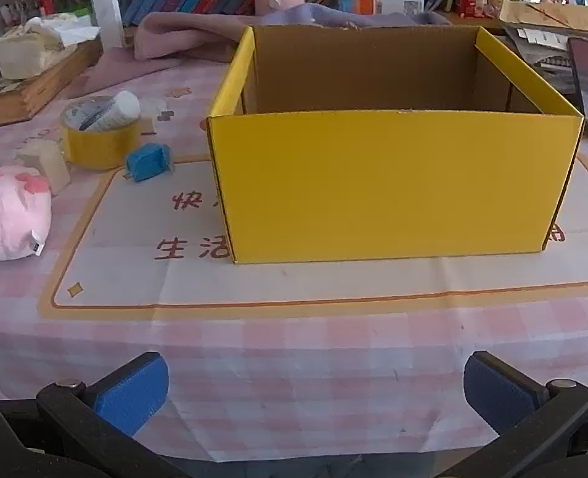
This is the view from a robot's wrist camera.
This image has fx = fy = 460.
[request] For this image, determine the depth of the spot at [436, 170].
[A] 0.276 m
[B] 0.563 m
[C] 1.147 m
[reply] A
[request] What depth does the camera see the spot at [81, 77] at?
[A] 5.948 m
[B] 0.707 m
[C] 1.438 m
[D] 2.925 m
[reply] B
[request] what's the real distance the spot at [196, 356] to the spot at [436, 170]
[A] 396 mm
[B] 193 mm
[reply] B
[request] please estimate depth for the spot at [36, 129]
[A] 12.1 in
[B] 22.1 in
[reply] B
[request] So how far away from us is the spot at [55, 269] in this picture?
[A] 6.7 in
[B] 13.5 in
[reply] B
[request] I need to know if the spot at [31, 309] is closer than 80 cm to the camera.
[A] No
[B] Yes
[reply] B
